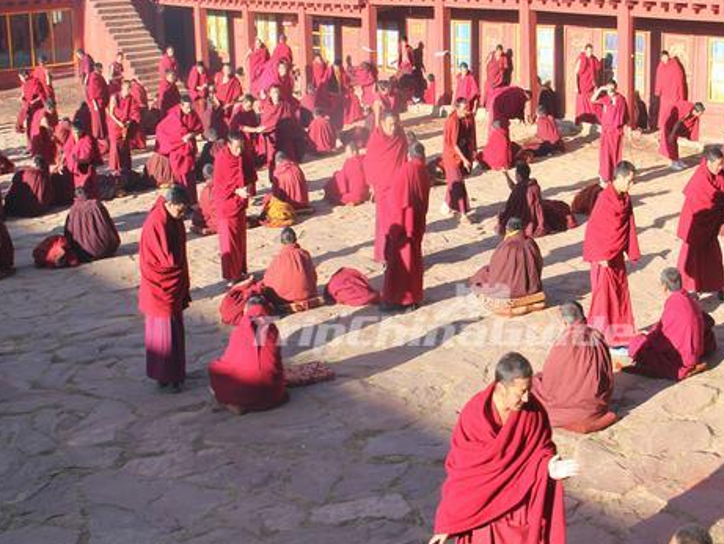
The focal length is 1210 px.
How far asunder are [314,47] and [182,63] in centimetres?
581

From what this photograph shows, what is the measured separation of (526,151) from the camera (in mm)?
19970

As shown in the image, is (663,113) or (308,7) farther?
(308,7)

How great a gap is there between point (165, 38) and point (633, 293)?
24.8m

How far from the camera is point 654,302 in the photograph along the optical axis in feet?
39.9

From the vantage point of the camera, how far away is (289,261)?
12379mm

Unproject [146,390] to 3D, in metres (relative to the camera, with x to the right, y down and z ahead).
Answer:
(-1.84, 1.02, 10.47)

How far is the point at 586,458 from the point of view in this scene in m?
8.55

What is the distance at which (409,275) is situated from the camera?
12.1m

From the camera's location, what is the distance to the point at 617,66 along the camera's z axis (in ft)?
70.0

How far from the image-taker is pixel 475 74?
84.0ft

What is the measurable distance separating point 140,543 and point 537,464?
9.89 ft

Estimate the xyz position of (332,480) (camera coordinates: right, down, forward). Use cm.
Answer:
(-21, 146, 842)

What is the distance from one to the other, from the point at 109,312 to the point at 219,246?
237 cm

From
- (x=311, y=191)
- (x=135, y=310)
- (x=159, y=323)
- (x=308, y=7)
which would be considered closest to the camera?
(x=159, y=323)

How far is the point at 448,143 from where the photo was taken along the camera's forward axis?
639 inches

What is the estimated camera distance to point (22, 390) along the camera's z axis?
10650 millimetres

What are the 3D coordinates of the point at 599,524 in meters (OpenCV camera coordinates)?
(1.51, 1.60, 7.54)

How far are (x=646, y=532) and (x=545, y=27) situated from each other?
18.0 metres

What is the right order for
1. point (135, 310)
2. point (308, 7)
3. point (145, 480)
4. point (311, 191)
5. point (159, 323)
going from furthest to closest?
point (308, 7)
point (311, 191)
point (135, 310)
point (159, 323)
point (145, 480)

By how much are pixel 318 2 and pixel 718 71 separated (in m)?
10.5

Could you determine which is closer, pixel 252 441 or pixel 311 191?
pixel 252 441
